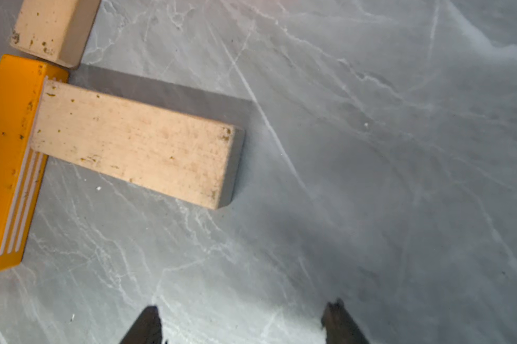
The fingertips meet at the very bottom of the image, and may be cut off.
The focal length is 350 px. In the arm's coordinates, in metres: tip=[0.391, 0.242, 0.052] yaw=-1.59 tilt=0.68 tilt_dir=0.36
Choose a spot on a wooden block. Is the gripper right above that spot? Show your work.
Wooden block: at (173, 152)
Going straight down, the gripper lands at: (276, 288)
Gap right in the picture ≈ -0.036 m
Gap up in the picture ≈ 0.045 m
Picture right, in the arm's axes = (cos(yaw), sin(yaw)) = (cos(-1.59), sin(-1.59)) = (-0.019, -1.000)
Picture up, in the arm's axes = (-sin(yaw), cos(yaw)) = (1.000, -0.019)
Move = gap right * picture right + gap up * picture up = -0.036 * (-0.019, -1.000) + 0.045 * (1.000, -0.019) = (0.046, 0.035) m
New position = tip + move = (0.391, 0.242) + (0.046, 0.035) = (0.437, 0.277) m
Distance to move = sqrt(0.046^2 + 0.035^2) = 0.058 m
Lined up (within 0.02 m)? 0.058 >= 0.02, so no
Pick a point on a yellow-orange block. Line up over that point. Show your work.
Yellow-orange block: at (4, 176)
Going straight down, the gripper lands at: (276, 288)
Gap right in the picture ≈ -0.117 m
Gap up in the picture ≈ 0.037 m
Picture right, in the arm's axes = (cos(yaw), sin(yaw)) = (cos(-1.59), sin(-1.59)) = (-0.019, -1.000)
Picture up, in the arm's axes = (-sin(yaw), cos(yaw)) = (1.000, -0.019)
Move = gap right * picture right + gap up * picture up = -0.117 * (-0.019, -1.000) + 0.037 * (1.000, -0.019) = (0.039, 0.116) m
New position = tip + move = (0.391, 0.242) + (0.039, 0.116) = (0.430, 0.358) m
Distance to move = sqrt(0.039^2 + 0.116^2) = 0.122 m
Already lined up (within 0.02 m)? 0.122 >= 0.02, so no
